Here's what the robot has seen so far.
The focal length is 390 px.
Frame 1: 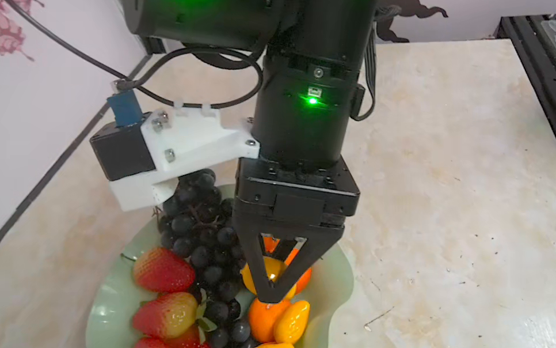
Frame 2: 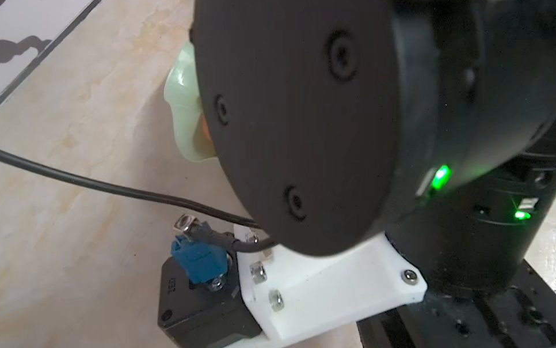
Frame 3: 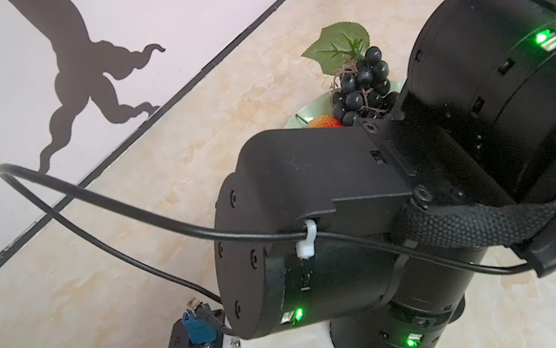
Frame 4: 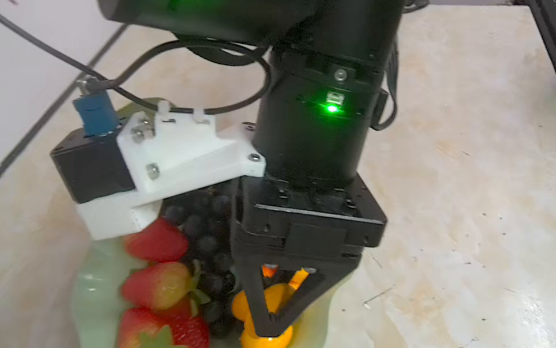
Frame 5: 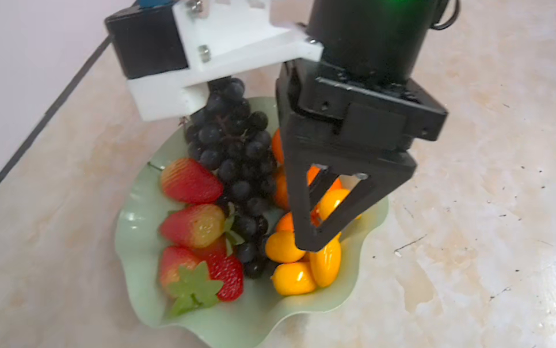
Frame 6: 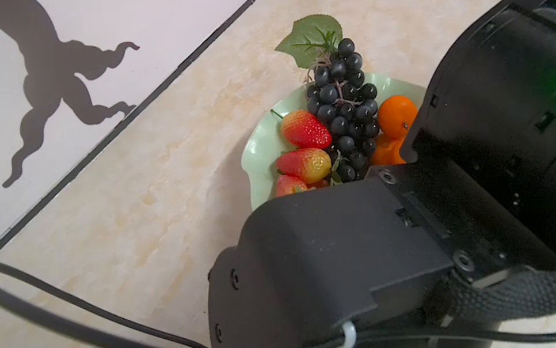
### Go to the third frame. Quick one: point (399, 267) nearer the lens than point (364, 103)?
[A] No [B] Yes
B

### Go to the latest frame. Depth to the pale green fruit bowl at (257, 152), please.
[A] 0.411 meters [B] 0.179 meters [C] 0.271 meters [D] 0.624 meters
A

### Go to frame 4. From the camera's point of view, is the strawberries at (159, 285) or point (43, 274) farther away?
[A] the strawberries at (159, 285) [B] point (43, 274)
B

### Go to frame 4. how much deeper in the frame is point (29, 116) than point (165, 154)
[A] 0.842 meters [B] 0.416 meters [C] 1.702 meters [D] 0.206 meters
B

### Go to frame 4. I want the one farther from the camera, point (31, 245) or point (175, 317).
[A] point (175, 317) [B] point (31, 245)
B

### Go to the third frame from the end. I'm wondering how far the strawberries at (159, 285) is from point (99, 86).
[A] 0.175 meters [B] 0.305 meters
A

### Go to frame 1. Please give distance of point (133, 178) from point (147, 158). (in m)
0.015 meters

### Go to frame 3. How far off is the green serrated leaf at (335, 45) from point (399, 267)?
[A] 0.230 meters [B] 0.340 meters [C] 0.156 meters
B

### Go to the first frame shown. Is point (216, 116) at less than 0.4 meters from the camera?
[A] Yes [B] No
A

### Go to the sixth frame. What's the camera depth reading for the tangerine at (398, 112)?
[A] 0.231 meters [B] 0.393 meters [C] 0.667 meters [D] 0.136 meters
B

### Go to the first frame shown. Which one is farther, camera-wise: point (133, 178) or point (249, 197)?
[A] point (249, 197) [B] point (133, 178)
B

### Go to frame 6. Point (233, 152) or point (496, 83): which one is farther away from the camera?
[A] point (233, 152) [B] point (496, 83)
A

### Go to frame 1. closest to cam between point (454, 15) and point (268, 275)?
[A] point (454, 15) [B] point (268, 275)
B

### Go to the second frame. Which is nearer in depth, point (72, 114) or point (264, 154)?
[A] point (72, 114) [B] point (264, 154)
B

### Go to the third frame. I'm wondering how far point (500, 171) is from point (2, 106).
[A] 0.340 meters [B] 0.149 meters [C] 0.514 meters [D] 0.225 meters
C

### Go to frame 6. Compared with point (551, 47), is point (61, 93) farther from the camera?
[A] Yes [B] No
A

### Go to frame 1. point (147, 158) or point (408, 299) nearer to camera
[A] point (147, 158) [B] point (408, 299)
A

